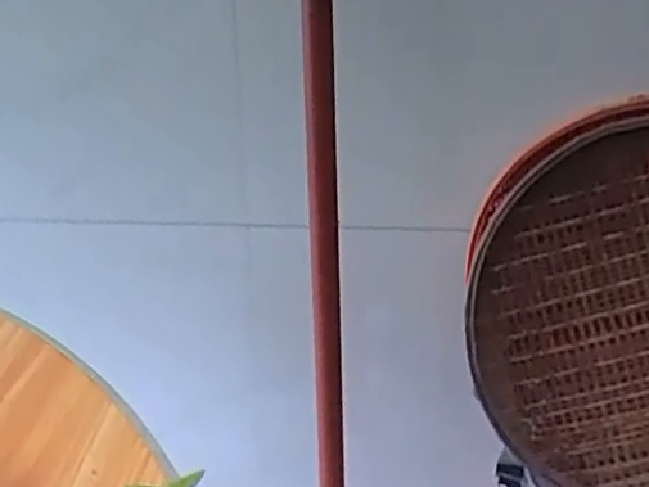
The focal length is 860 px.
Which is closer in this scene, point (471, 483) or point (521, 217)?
point (521, 217)

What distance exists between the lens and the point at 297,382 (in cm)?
150.0

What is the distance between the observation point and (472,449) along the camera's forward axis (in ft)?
5.51

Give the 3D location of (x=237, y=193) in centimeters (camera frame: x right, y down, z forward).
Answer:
(-12.3, -7.0, 120.8)

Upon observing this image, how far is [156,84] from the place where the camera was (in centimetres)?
120.9

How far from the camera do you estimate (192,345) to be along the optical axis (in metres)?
1.51

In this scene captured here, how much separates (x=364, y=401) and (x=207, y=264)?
1.538 ft

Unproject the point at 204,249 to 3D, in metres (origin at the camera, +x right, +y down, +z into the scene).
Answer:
(-0.189, 0.010, 1.358)

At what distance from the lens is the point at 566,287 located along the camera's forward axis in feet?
3.86

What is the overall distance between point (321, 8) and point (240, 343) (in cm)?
77.0

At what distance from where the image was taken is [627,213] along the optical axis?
3.929ft

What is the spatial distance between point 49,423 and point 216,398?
3.515 ft

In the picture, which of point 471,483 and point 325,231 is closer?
point 325,231

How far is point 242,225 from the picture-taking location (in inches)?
49.24

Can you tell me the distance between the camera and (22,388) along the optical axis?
1.745ft

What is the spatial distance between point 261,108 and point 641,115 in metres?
0.52

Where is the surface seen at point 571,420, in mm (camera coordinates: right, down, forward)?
(325, 234, 1164)

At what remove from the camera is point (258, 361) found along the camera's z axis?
148.0cm

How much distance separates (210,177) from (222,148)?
0.08 m

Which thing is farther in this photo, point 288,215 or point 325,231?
point 288,215

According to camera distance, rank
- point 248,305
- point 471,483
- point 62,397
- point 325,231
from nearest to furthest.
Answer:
point 62,397 < point 325,231 < point 248,305 < point 471,483

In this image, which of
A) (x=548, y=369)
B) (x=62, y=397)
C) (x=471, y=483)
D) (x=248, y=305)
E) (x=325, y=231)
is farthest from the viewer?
(x=471, y=483)

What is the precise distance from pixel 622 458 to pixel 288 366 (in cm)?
55.2
